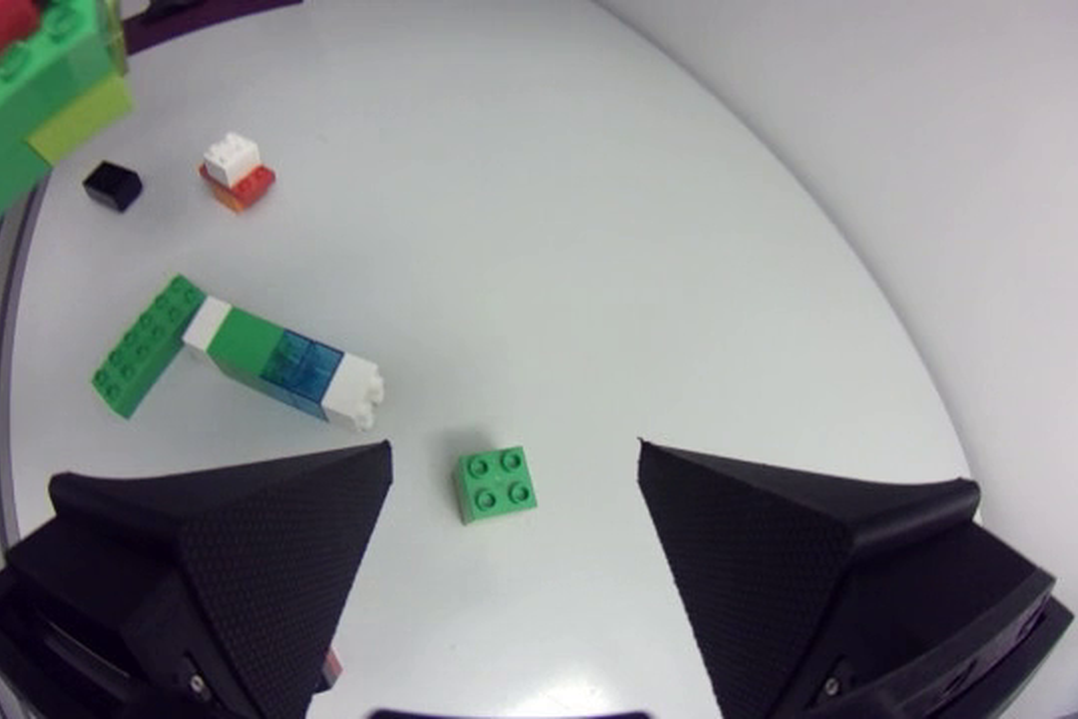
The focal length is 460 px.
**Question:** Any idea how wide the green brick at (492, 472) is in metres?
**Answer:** 0.034 metres

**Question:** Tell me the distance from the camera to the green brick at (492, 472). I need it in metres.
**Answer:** 0.207 metres

